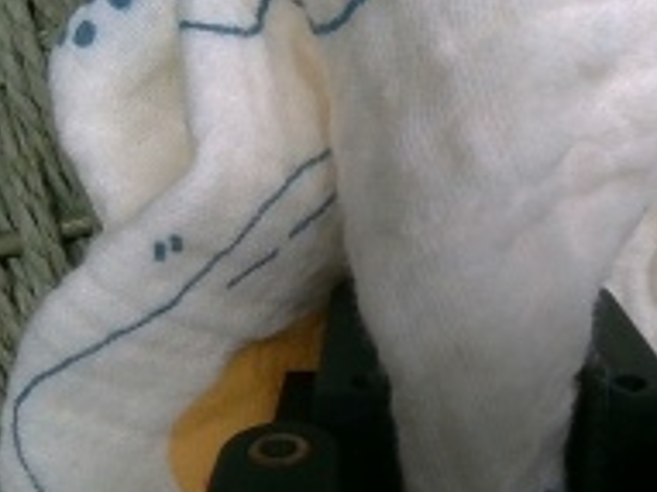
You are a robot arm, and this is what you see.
Operator: Find any cloth and give the pixel.
Robot: (497,218)
Operator: What's the camera's distance to the spot at pixel (503,142)? Reply in plain English.
Robot: From the viewpoint of this photo, the spot at pixel (503,142) is 74 millimeters away.
Operator: camera to the spot at pixel (414,246) distance pls
Reply in plain English.
Robot: The camera depth at the spot at pixel (414,246) is 77 millimeters.
